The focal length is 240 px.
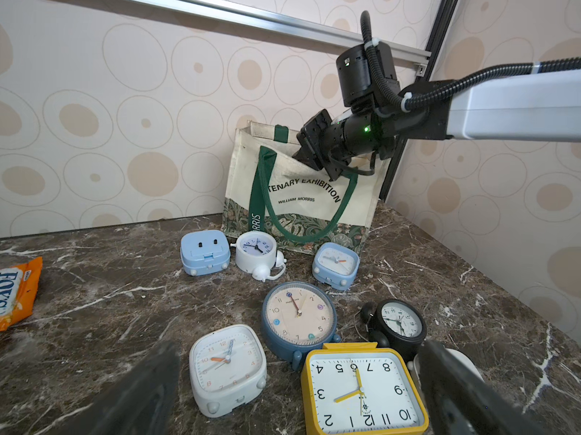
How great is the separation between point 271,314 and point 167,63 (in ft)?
1.639

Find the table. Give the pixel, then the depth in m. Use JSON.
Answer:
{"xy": [84, 294], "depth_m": 0.417}

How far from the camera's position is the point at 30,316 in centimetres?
37.5

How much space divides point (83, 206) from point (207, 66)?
402 mm

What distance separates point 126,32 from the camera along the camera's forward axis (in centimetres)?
45.1

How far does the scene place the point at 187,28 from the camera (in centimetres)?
48.4

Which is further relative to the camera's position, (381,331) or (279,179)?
(279,179)

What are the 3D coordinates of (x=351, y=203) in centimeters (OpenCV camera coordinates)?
(12.6, -2.6, 50.0)

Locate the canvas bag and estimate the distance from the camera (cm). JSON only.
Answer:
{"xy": [302, 196], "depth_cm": 50.2}

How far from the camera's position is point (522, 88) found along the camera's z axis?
21.1 centimetres

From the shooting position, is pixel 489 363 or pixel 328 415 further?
pixel 489 363

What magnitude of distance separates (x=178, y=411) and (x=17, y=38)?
0.584 m

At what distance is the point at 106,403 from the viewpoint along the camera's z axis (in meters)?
0.066

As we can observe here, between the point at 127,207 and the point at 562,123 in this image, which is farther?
the point at 127,207

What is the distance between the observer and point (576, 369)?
0.415m

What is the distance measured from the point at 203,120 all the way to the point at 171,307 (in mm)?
390

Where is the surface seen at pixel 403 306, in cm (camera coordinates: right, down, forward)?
(20.1, 14.8, 42.4)

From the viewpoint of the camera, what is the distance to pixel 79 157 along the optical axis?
0.514 metres

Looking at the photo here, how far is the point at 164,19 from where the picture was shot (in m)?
0.464
